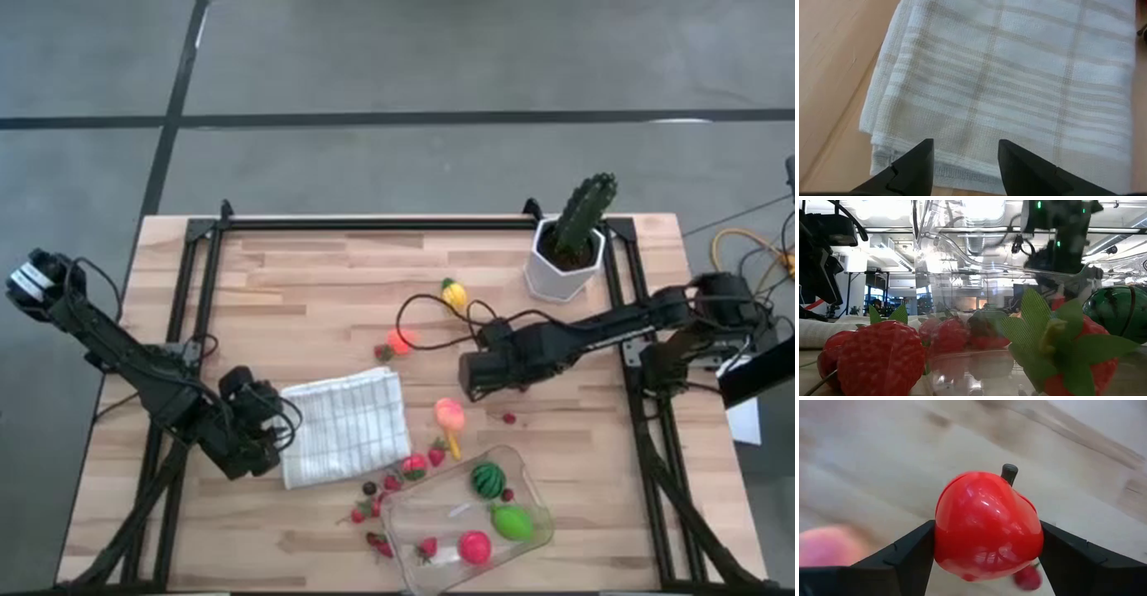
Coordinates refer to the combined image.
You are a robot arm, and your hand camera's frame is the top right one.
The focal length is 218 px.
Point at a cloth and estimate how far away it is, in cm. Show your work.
Location: (1012, 81)
Opposite edges: (868, 90), (1129, 90)
Apparent size = 1129 - 868 = 261 px
Physical size ≈ 18.5 cm
Depth = focal length · physical size / apparent size = 218 · 18.5 / 261 = 15.5 cm
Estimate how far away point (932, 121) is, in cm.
14.4
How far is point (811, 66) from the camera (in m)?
0.18
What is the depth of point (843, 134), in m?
0.17
